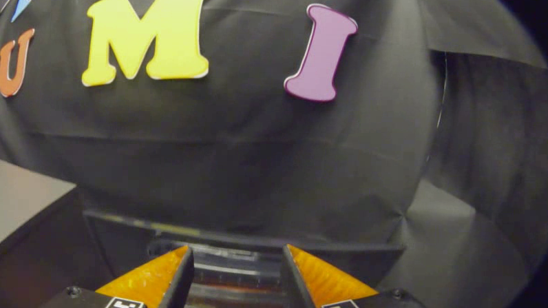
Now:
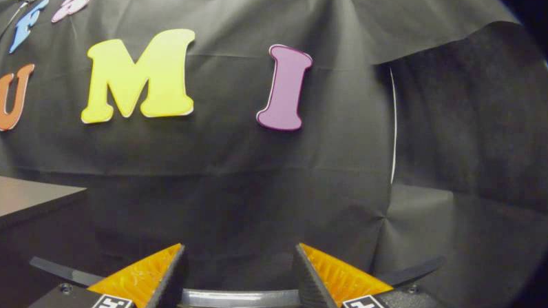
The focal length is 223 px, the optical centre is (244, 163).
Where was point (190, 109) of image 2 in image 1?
[205, 71]
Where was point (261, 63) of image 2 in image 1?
[296, 23]
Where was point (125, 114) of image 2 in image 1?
[129, 75]
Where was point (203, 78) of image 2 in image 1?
[222, 35]
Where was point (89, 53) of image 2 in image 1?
[89, 12]
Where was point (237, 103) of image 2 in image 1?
[261, 66]
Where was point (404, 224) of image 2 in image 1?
[420, 227]
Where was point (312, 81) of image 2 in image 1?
[355, 50]
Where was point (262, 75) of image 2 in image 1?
[296, 36]
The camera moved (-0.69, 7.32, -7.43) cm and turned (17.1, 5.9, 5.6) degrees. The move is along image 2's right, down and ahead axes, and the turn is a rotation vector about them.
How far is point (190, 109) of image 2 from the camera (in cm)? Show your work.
Match in image 1: (205, 71)
Lens distortion: too large to triangulate
Depth by eye ≈ 51.1 cm
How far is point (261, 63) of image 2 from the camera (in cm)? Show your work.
Match in image 1: (296, 23)
Lens distortion: too large to triangulate
Depth by eye ≈ 50.8 cm
